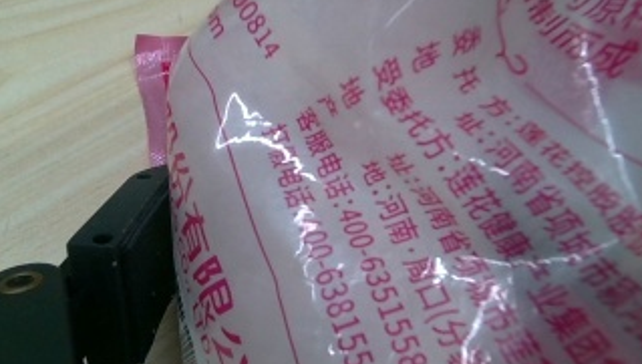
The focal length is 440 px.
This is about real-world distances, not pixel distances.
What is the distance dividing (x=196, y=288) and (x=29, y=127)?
0.086m

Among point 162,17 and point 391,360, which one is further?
point 162,17

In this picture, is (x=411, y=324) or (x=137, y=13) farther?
(x=137, y=13)

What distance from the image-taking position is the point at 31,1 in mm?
149

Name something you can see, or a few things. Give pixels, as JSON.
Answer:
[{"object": "packet", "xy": [431, 204]}]

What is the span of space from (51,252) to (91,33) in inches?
3.23

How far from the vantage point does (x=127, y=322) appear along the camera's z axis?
0.069 metres

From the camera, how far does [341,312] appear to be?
0.196 ft

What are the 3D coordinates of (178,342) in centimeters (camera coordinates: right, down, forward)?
(-3.3, 3.7, 9.8)

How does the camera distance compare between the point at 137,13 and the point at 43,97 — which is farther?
the point at 137,13

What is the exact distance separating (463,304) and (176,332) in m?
0.069

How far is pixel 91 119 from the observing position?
0.415 ft

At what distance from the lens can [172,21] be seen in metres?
0.158

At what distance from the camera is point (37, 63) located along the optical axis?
0.441ft

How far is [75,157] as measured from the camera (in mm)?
118

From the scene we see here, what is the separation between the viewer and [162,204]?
0.082 meters

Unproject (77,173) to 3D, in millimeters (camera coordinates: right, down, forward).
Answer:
(-67, -2, 116)
